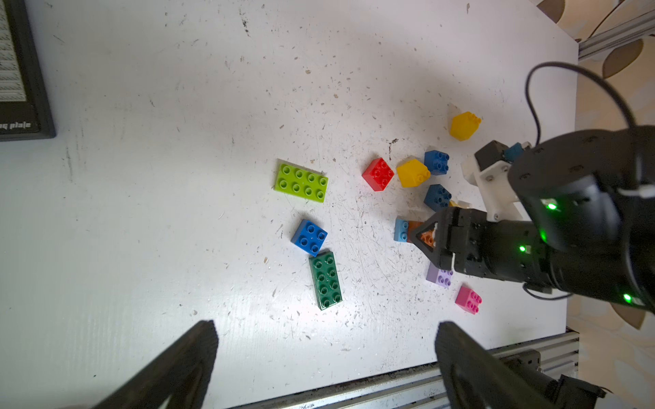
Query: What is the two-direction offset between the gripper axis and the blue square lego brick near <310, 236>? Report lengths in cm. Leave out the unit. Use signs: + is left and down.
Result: 1.9, 6.7
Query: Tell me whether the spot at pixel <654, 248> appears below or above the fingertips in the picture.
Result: above
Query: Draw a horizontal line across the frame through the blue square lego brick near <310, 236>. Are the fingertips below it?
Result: yes
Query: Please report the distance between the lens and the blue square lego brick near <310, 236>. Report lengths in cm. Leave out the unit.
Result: 27.3
